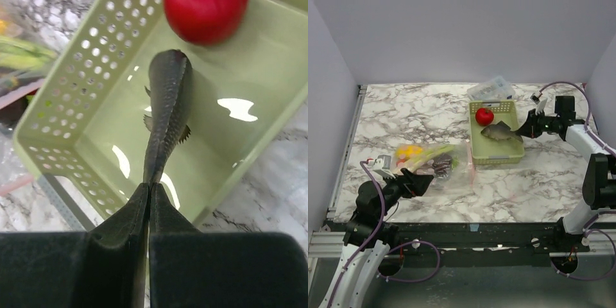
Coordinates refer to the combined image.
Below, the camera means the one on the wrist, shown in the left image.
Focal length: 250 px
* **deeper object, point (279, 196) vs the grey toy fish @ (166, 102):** point (279, 196)
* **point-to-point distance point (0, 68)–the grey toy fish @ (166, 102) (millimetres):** 268
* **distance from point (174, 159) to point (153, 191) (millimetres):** 151
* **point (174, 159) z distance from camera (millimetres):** 274
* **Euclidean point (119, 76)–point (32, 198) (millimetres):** 214
